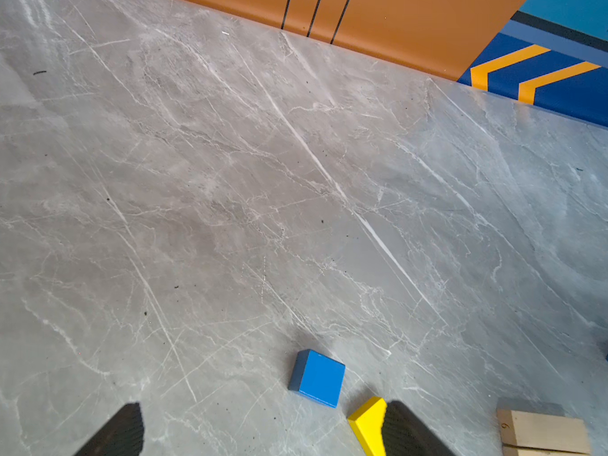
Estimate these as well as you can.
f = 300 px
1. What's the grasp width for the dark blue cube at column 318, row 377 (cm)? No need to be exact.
My estimate is 4 cm.
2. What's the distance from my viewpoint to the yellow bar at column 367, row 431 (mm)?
Approximately 227 mm.
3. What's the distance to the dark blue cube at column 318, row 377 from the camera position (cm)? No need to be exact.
22 cm.
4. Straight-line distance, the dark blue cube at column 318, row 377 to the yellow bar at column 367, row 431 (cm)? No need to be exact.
It's about 6 cm.
